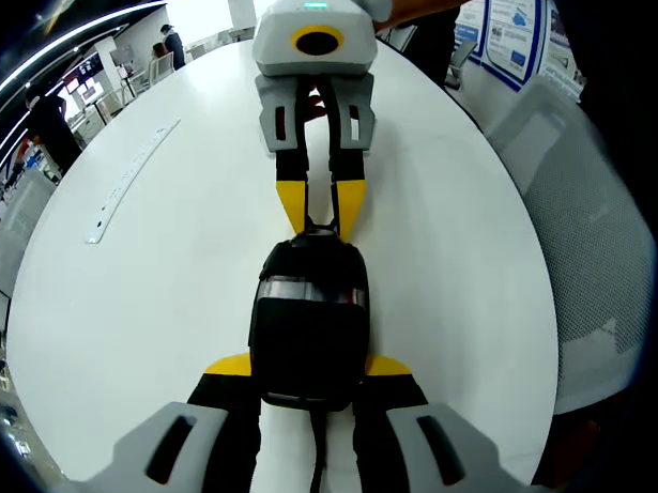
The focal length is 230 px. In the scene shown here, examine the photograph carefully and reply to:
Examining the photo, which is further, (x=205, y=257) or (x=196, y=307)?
(x=205, y=257)

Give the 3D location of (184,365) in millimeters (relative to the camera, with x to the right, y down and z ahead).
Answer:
(-109, 91, 126)

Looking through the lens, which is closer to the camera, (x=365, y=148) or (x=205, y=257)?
(x=365, y=148)

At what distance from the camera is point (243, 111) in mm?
314

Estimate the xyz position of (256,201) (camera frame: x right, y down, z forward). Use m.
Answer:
(-0.070, -0.044, 0.205)

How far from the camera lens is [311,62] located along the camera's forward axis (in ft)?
0.350

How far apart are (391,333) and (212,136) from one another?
0.342 meters

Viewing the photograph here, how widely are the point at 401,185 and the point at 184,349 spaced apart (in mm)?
251

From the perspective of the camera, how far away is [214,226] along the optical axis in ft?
0.625

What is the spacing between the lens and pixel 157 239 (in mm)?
183

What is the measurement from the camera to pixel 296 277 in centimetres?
8.1

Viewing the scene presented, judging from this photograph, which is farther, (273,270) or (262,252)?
(262,252)

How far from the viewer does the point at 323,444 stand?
0.343ft

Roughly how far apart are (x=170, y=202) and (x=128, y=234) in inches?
2.70

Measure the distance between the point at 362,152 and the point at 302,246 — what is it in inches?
3.79

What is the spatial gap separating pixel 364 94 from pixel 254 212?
0.461 feet

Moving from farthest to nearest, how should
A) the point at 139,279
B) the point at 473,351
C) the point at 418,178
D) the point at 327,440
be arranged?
the point at 418,178, the point at 139,279, the point at 473,351, the point at 327,440

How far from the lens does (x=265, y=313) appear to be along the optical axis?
0.076m

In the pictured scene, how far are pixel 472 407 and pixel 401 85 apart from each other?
1.889 ft

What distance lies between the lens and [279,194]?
151 millimetres

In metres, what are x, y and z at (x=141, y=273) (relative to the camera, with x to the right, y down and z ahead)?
(-0.184, 0.025, 0.163)

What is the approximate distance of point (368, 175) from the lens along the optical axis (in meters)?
0.225

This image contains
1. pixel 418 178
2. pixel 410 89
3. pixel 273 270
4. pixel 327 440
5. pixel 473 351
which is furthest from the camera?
pixel 410 89
